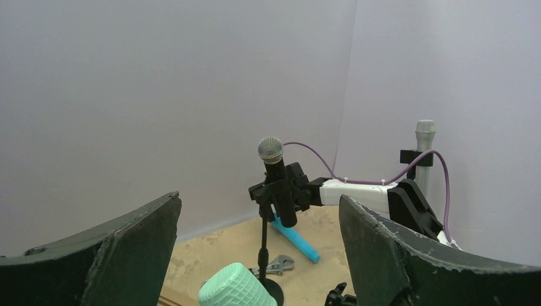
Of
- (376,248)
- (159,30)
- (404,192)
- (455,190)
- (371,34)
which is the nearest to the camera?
(376,248)

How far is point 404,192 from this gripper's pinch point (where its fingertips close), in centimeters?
49.0

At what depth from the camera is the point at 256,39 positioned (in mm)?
802

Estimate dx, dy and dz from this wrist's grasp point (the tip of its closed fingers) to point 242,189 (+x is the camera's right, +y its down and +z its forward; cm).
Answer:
(-10.4, 9.5, 81.2)

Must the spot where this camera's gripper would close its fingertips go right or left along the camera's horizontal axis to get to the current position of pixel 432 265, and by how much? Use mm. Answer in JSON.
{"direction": "right", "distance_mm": 45}

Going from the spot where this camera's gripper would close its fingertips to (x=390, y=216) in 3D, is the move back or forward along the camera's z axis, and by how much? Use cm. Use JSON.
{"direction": "forward", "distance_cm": 40.3}

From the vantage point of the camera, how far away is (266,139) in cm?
53.5

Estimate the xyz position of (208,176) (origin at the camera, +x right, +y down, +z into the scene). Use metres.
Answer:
(-0.208, 0.067, 0.865)

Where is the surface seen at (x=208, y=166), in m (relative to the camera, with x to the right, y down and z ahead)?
(-0.205, 0.035, 0.854)

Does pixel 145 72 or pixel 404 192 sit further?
pixel 145 72

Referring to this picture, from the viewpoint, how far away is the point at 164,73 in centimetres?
69.1

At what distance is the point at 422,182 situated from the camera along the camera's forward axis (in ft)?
2.428

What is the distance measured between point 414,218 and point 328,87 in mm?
635

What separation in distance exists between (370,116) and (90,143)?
0.895 meters

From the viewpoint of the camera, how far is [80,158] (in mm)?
647

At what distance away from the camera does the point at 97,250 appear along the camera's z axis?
2.98 inches

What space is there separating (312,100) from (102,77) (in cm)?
65.7

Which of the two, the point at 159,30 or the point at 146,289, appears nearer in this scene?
the point at 146,289

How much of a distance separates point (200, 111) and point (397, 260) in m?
0.757

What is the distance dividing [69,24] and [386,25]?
0.901m

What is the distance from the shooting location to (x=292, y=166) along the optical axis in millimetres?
749

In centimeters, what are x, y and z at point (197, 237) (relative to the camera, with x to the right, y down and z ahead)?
(-24.8, 26.3, 87.6)

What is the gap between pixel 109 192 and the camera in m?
0.710

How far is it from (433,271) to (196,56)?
29.88 inches

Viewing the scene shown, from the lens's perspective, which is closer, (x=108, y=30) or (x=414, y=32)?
(x=108, y=30)

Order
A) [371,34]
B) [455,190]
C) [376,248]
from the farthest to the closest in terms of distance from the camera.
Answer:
1. [371,34]
2. [455,190]
3. [376,248]

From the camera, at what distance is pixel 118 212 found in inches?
29.15
